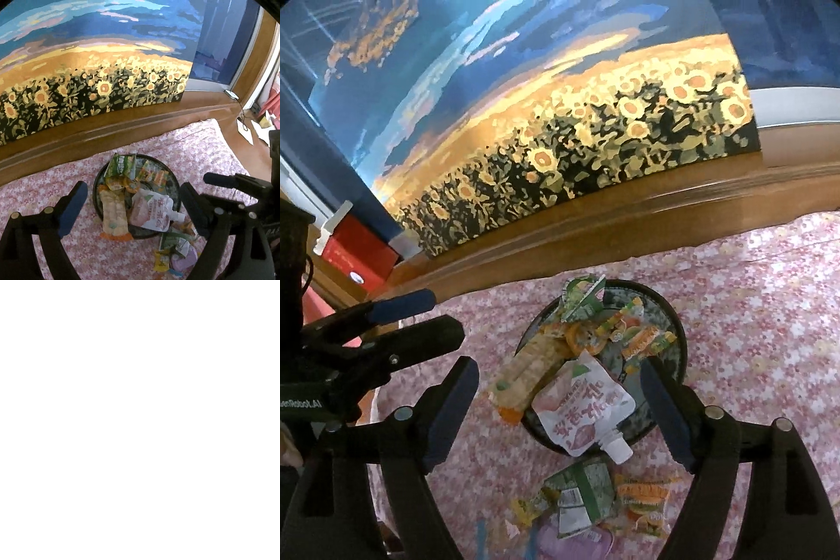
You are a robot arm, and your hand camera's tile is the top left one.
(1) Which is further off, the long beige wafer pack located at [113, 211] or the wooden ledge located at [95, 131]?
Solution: The wooden ledge
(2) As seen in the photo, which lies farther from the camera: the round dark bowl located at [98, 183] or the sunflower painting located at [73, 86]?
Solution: The round dark bowl
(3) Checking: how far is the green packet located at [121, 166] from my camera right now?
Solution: Around 227 millimetres
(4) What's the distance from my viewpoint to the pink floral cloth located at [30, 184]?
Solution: Around 177 millimetres
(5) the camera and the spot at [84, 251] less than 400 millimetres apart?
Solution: Yes
